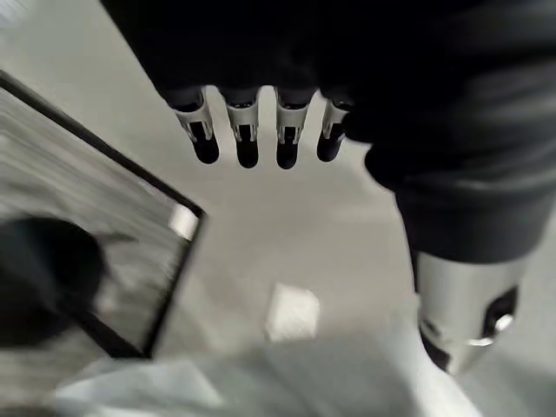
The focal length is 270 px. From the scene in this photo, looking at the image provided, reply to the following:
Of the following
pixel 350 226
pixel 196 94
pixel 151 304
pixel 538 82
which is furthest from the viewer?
pixel 151 304

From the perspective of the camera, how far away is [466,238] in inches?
2.79

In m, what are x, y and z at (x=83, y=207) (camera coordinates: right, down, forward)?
(-0.434, -0.037, 0.591)

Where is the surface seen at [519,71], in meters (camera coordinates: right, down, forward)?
(0.042, -0.027, 0.048)

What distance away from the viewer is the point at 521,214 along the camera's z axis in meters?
0.06

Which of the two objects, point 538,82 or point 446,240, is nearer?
point 538,82

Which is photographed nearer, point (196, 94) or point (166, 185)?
point (196, 94)

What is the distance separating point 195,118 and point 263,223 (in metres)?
0.47

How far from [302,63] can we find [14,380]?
0.76m

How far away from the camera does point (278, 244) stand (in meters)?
0.60

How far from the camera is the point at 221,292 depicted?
0.61 meters

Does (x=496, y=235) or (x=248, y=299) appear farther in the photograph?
(x=248, y=299)

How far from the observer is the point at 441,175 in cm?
6.5

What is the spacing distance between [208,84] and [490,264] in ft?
0.32

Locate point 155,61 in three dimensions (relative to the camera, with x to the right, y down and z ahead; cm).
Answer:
(-3.8, -4.8, 8.1)

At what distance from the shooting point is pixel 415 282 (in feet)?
0.30

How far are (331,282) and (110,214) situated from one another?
1.700 ft

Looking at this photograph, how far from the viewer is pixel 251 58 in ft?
0.24

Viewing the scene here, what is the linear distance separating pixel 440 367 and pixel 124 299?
707mm

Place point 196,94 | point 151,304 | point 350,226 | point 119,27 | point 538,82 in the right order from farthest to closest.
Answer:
point 151,304 → point 350,226 → point 196,94 → point 119,27 → point 538,82

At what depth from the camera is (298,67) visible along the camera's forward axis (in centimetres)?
6.9

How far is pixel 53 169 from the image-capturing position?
55.3 cm

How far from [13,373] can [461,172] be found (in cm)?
77.1
